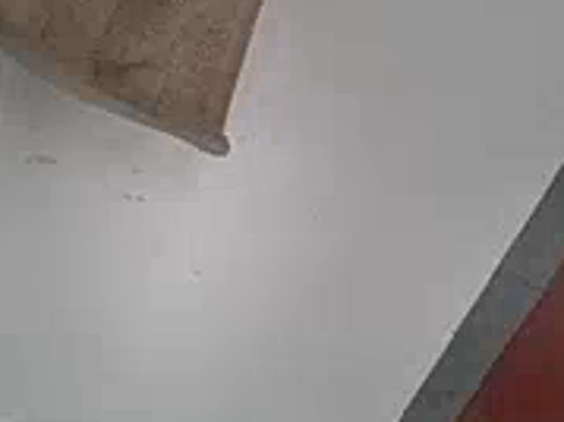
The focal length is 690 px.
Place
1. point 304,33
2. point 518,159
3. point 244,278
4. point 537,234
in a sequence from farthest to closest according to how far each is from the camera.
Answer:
point 537,234 → point 518,159 → point 244,278 → point 304,33

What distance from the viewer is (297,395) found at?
17.09 inches

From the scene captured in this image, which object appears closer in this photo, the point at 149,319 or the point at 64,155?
the point at 64,155

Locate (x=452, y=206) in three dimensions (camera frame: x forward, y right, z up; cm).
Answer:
(42.5, 9.8, 0.4)

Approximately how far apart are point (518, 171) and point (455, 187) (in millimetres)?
50

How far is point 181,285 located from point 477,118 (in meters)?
0.19

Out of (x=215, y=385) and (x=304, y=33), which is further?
(x=215, y=385)

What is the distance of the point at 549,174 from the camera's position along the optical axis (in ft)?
1.50

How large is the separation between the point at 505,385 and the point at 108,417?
2099 millimetres

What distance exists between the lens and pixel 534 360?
229.4 cm

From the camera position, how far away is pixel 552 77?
0.42 m

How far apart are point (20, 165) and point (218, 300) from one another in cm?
13.6

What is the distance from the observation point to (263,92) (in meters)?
0.32

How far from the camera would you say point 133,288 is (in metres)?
0.33

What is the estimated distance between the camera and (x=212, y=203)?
1.093 feet

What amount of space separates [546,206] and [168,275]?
69.53 inches

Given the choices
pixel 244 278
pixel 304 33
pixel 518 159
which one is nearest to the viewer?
pixel 304 33

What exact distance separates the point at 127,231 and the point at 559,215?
1.86 m

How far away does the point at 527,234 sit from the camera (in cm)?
195.7

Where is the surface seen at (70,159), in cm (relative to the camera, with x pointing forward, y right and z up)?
(28.3, -9.0, 2.2)

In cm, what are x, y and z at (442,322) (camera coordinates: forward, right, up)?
(47.3, 10.1, -7.2)

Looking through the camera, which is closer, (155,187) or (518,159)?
(155,187)

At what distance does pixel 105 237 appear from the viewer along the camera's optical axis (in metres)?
0.31
